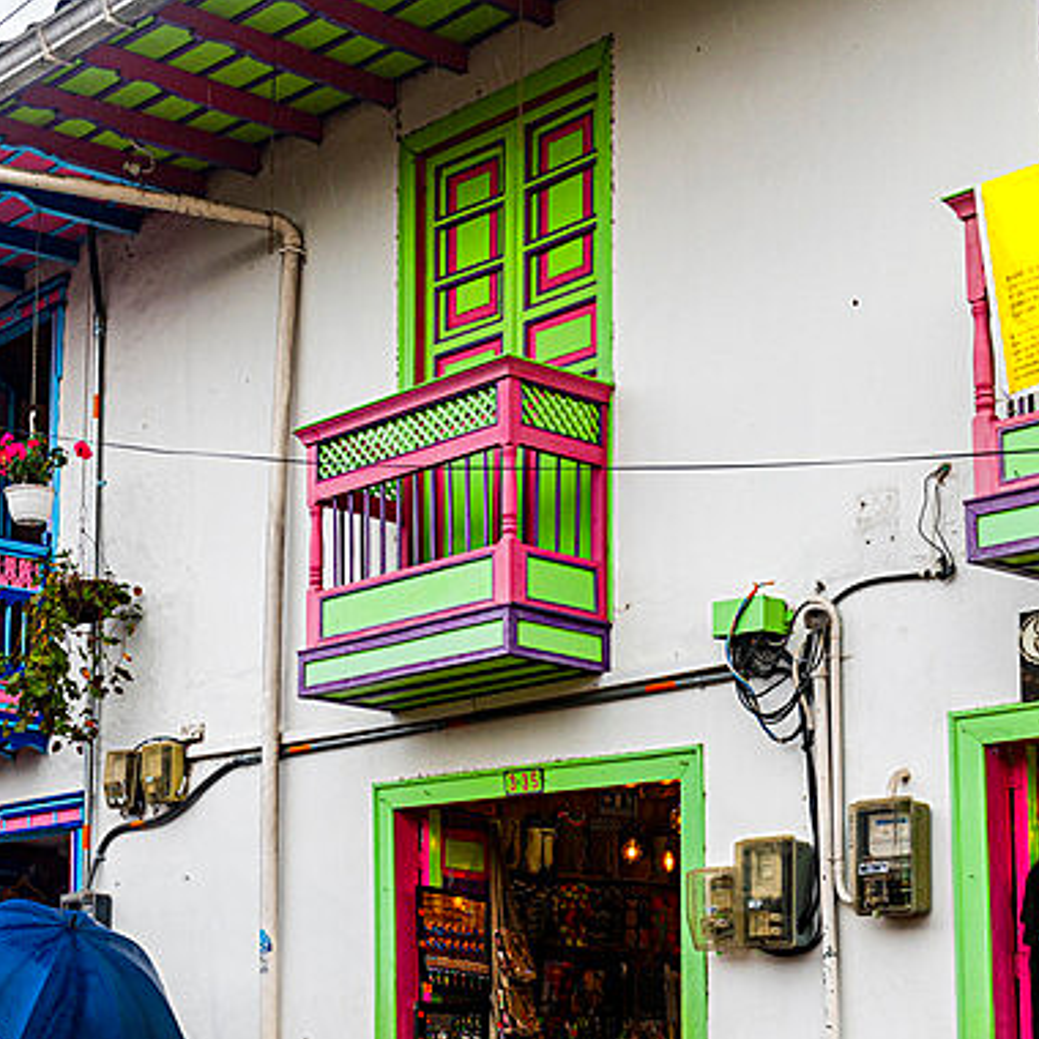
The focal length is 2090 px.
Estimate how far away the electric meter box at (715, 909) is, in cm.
780.1
